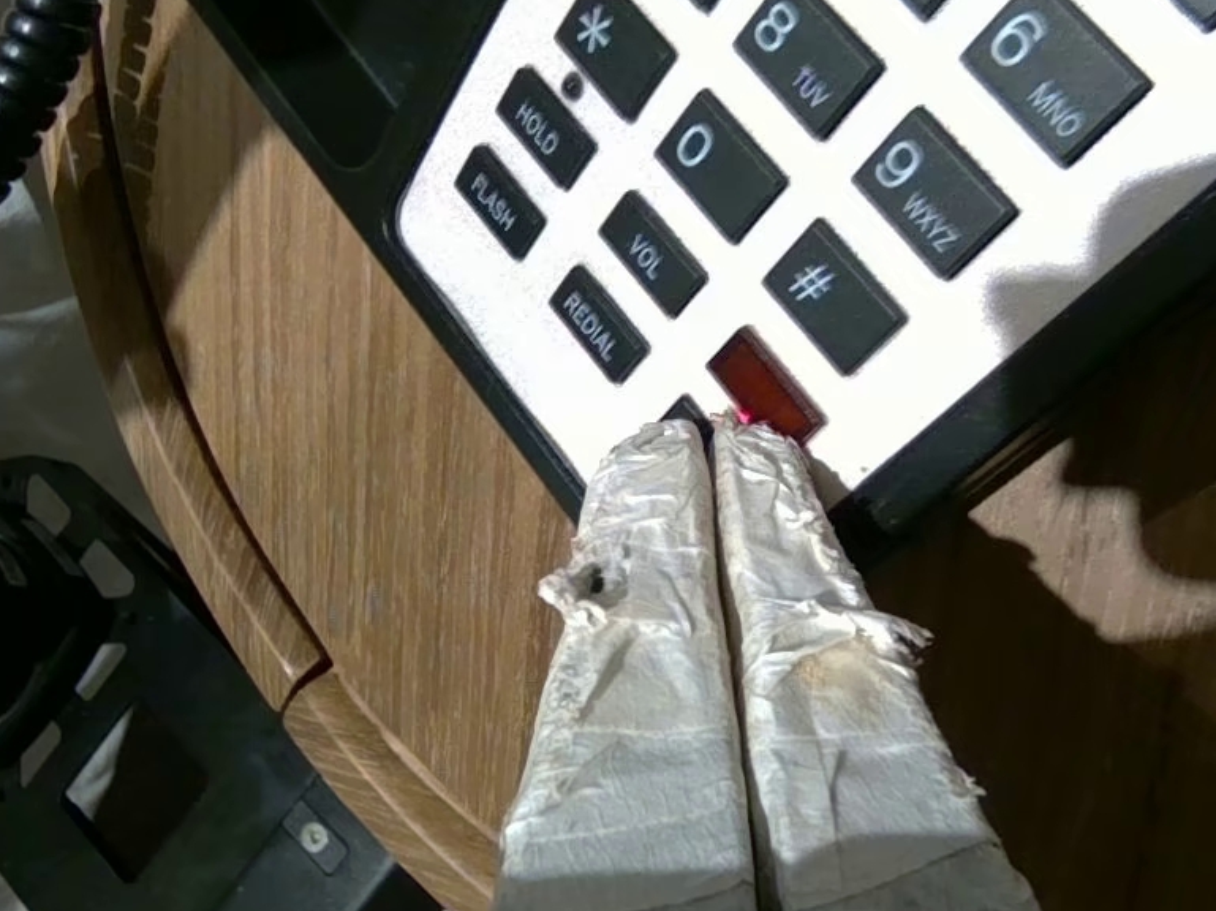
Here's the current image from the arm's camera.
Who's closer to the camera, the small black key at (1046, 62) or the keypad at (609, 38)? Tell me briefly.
It's the small black key.

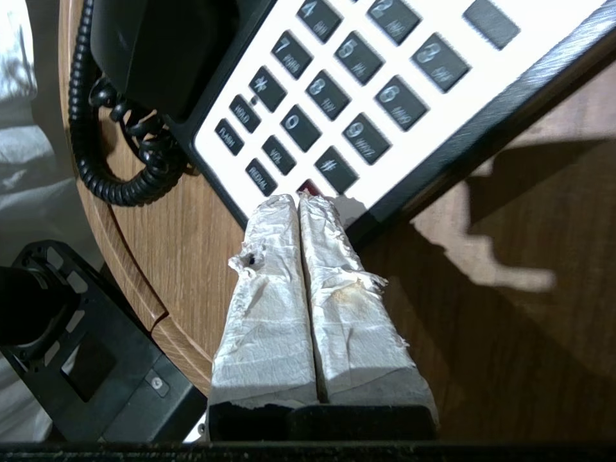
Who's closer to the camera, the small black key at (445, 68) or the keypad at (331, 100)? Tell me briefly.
It's the small black key.

